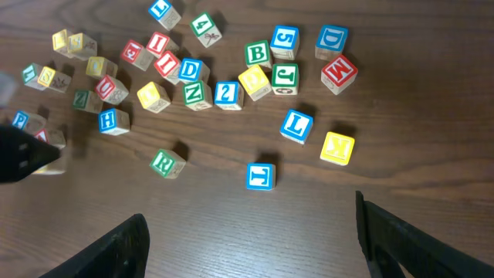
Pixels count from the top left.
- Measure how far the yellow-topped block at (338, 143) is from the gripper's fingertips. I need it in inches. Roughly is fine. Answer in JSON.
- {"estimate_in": 8}
